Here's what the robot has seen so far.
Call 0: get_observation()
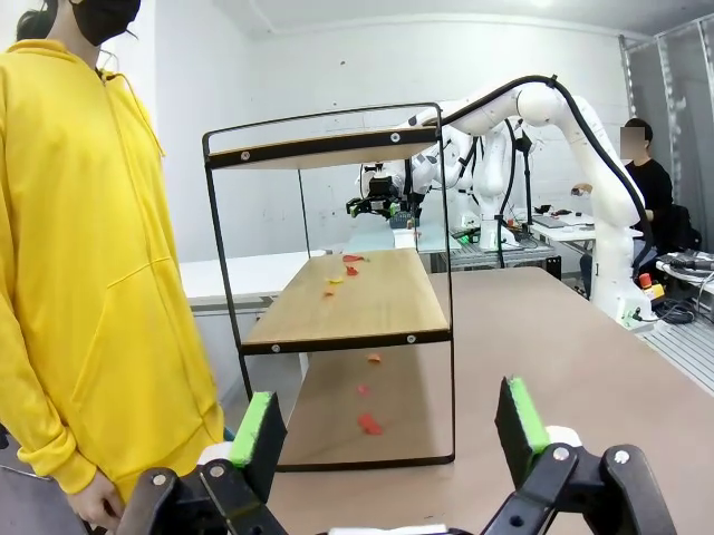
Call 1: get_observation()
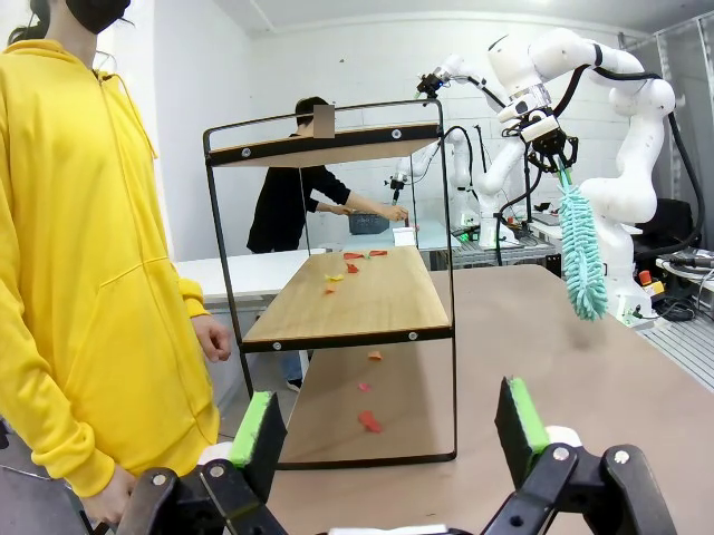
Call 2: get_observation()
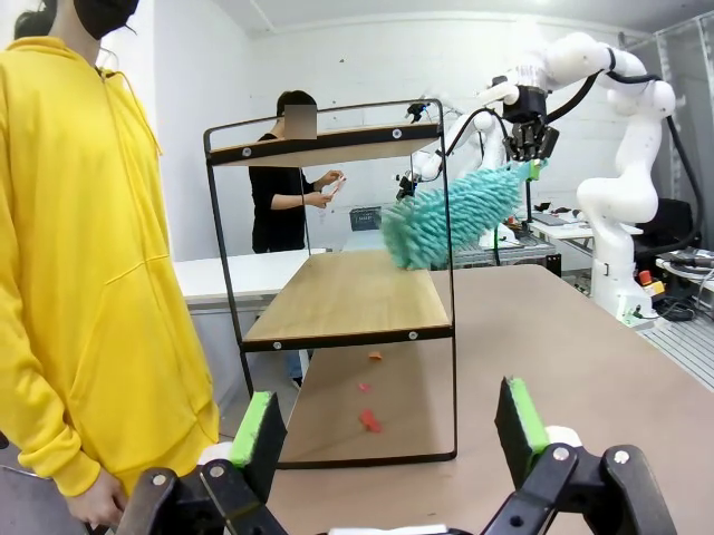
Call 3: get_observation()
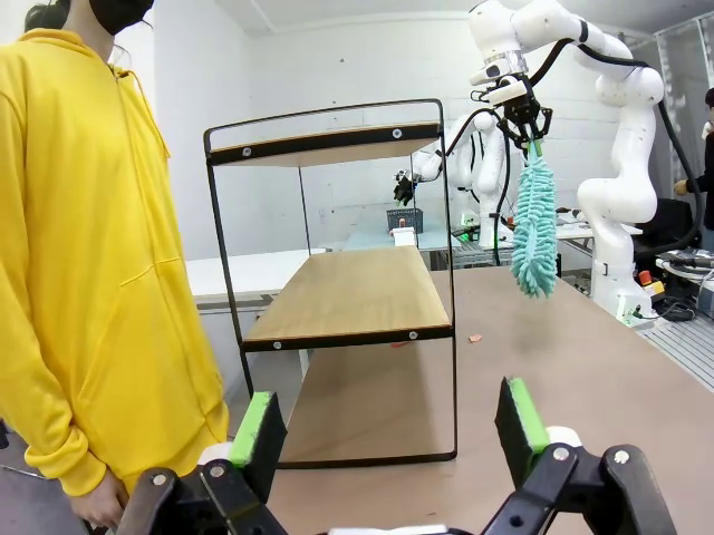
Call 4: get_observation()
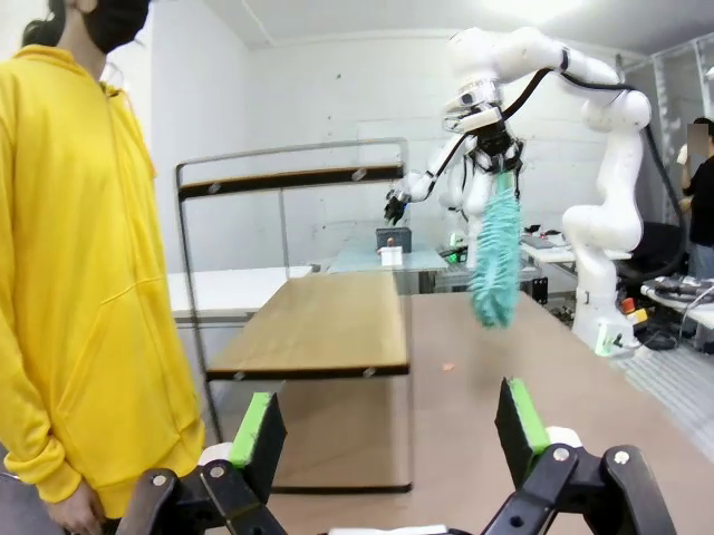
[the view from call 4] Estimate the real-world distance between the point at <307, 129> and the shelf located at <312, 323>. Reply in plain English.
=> distance from the point at <307, 129> to the shelf located at <312, 323> is roughly 11.1 ft
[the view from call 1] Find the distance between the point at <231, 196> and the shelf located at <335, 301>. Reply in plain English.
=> Measured in 3D, the distance from the point at <231, 196> to the shelf located at <335, 301> is 8.5 ft.
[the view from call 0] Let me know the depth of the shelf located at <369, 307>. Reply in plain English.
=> Relative to the camera, the shelf located at <369, 307> sits at a depth of 1.5 ft.
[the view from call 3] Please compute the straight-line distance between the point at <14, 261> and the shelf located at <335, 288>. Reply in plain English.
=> The distance of the point at <14, 261> from the shelf located at <335, 288> is about 1.3 ft.
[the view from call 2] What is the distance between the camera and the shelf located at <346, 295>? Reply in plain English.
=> The shelf located at <346, 295> sits 1.6 ft from the camera.
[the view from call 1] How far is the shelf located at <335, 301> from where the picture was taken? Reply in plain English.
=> The range from the camera to the shelf located at <335, 301> is 1.5 ft.
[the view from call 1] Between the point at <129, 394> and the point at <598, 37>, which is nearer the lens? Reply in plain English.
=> Comparing how far the point at <598, 37> and the point at <129, 394> are from the camera, the nearer is the point at <129, 394>.
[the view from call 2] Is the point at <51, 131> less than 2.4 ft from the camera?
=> Yes.
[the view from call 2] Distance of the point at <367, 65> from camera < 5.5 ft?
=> No.
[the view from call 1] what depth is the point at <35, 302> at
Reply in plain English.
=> The z-distance from the camera to the point at <35, 302> is 1.1 ft.
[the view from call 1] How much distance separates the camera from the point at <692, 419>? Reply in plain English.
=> The point at <692, 419> sits 1.2 ft from the camera.
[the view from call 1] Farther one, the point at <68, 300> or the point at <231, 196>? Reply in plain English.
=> Comparing the point at <231, 196> and the point at <68, 300>, the more distant object is the point at <231, 196>.
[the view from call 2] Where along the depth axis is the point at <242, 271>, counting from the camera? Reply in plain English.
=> The range from the camera to the point at <242, 271> is 5.0 ft.
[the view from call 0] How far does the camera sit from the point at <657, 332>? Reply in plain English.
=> Measured from the camera, the point at <657, 332> is 2.8 ft away.
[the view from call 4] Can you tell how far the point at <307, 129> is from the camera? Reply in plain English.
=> From the lens, the point at <307, 129> is about 11.7 ft away.
